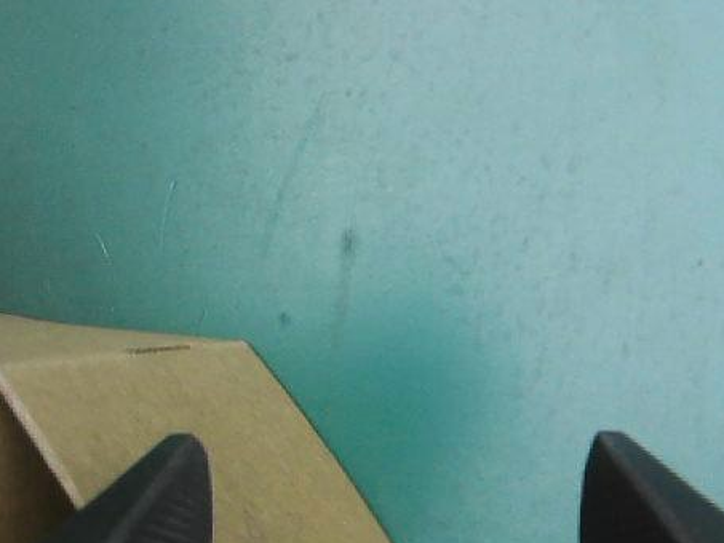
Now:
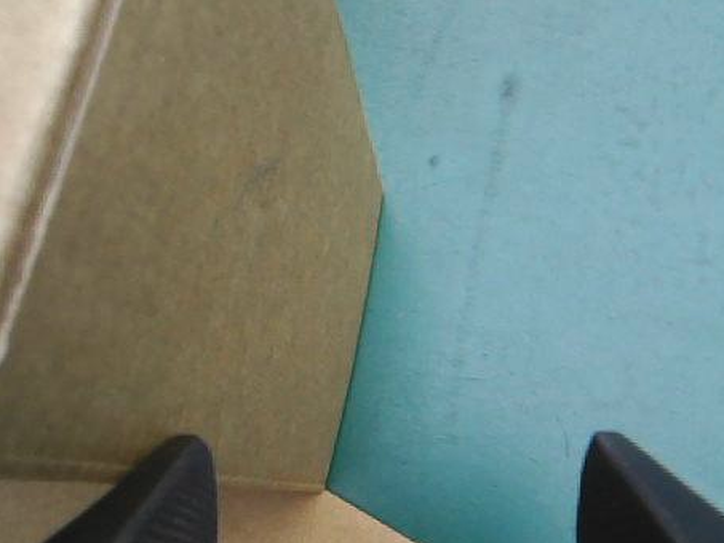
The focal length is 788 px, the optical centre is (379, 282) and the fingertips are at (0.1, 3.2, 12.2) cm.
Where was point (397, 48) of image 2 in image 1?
[243, 207]
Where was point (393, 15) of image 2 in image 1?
[237, 175]
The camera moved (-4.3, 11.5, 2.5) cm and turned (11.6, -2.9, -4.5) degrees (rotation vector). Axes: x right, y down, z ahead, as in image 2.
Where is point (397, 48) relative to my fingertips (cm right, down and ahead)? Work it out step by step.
Same point in image 1: (243, 207)
Lens distortion: small
With the camera's turn undone = (243, 207) rotated by (-11.6, 2.9, 4.5) degrees = (284, 358)
Shift in y = 358 - 48 = 310 px
Pixels from centre = 358 - 282 = 76 px
Depth = (focal length × move down - pixels from centre × move ahead) / shift = (788 × 11.5 - 76 × 2.5) / 310 = (9062 - 190) / 310 = 8872 / 310 = 28.6 cm
Right of the camera = (x - centre x) × depth / focal length = (397 - 379) × 28.6 / 788 = 0.7 cm
Down from the camera = (y - centre y) × depth / focal length = (48 - 282) × 28.6 / 788 = -8.5 cm
From the fingertips = (right, down, depth) - fingertips = (0.7, -8.5, 28.6) - (0.1, 3.2, 12.2) = (0.6, -11.7, 16.4) cm
If I closed now, would that point be between the fingertips? no
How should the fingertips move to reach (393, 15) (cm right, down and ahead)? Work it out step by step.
Same point in image 1: (237, 175)
Lens distortion: small
With the camera's turn undone = (237, 175) rotated by (-11.6, 2.9, 4.5) degrees = (281, 326)
Shift in y = 326 - 15 = 311 px
Pixels from centre = 326 - 282 = 44 px
Depth = (focal length × move down - pixels from centre × move ahead) / shift = (788 × 11.5 - 44 × 2.5) / 311 = (9062 - 110) / 311 = 8952 / 311 = 28.8 cm
Right of the camera = (x - centre x) × depth / focal length = (393 - 379) × 28.8 / 788 = 0.5 cm
Down from the camera = (y - centre y) × depth / focal length = (15 - 282) × 28.8 / 788 = -9.8 cm
From the fingertips = (right, down, depth) - fingertips = (0.5, -9.8, 28.8) - (0.1, 3.2, 12.2) = (0.4, -13.0, 16.6) cm
If I closed now, would that point be between the fingertips? no
